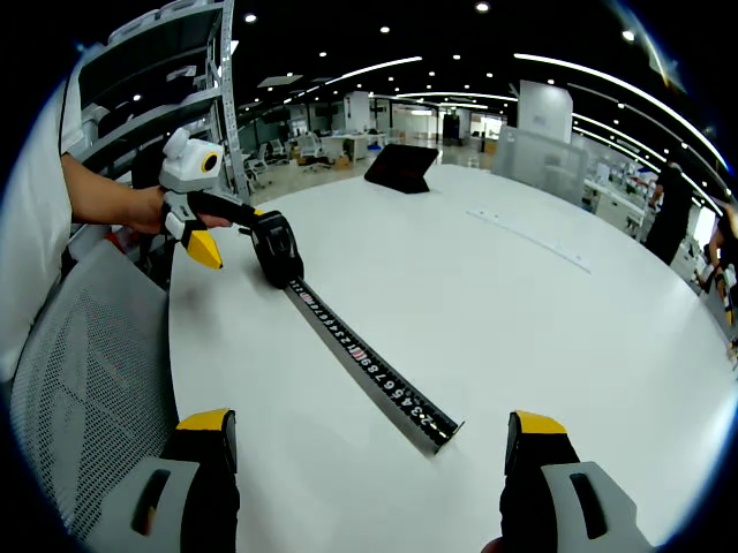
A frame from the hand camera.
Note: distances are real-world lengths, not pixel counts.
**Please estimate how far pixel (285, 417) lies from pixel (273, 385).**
3.3 cm

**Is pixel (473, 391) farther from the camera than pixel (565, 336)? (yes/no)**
no

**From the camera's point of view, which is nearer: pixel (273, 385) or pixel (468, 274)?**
pixel (273, 385)

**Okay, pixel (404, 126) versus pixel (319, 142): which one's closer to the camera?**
pixel (319, 142)

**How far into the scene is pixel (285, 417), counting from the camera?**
16.4 cm

